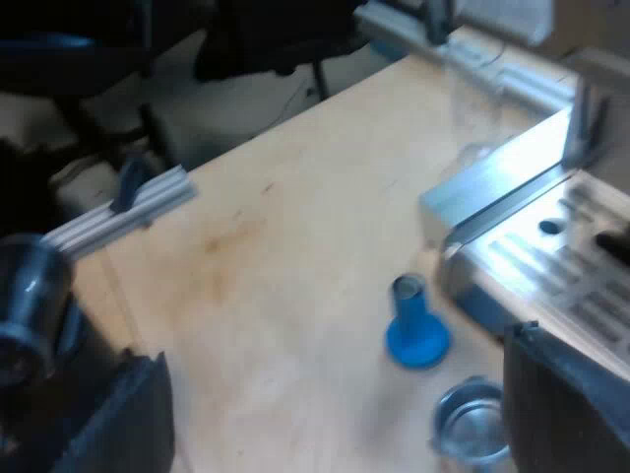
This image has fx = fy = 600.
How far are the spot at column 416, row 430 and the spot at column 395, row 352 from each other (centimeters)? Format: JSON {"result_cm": 5.8}
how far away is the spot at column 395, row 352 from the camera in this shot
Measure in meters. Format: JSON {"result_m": 0.454}
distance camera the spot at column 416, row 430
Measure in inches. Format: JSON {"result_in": 16.8}
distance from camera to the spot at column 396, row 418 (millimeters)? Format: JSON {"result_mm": 436}
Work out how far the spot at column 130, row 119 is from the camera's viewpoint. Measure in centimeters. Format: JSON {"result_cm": 213.7}
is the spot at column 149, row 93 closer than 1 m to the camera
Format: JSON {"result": false}
